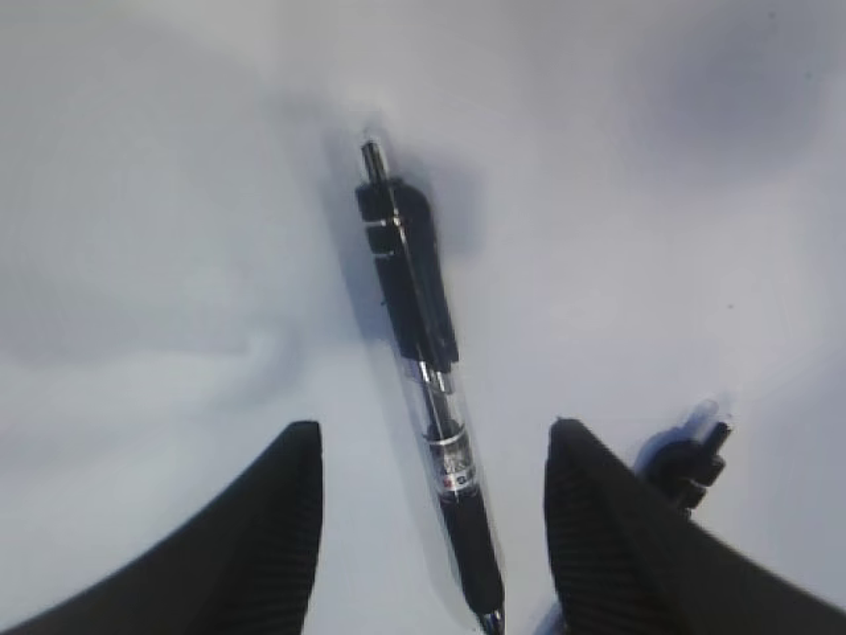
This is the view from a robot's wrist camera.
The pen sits 6 centimeters from the gripper's fingertips.
